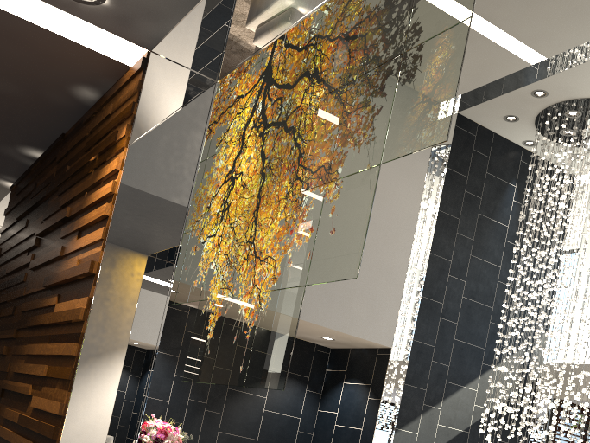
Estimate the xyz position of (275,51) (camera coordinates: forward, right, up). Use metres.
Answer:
(5.28, -0.14, 1.10)

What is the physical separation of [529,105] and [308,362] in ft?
13.5

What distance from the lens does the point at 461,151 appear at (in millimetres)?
10036

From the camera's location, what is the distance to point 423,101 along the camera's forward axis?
3.61 metres

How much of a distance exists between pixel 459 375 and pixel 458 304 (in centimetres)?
91

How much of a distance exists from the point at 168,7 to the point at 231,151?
261 cm

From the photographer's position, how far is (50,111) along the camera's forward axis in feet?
13.0

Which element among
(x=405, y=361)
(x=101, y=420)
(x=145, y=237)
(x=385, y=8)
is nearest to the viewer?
(x=101, y=420)

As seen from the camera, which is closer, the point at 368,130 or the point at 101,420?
the point at 101,420

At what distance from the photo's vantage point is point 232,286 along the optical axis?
471 centimetres

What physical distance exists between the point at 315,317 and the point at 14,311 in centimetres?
480

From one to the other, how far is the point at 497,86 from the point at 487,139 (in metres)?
1.13

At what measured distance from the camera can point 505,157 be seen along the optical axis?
34.3ft

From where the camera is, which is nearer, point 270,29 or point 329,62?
point 270,29

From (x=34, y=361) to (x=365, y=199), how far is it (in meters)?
1.76

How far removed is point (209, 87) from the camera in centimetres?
326

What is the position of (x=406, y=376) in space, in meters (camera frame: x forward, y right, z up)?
(9.09, 1.38, -1.89)

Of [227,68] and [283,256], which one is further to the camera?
[283,256]

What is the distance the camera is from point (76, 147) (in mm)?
3848

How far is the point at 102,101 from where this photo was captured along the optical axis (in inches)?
140

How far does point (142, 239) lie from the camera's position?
299 cm

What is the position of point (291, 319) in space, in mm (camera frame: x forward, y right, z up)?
(3964, -17, -519)

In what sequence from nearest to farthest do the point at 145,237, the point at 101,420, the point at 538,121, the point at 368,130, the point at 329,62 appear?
the point at 101,420 < the point at 145,237 < the point at 368,130 < the point at 329,62 < the point at 538,121
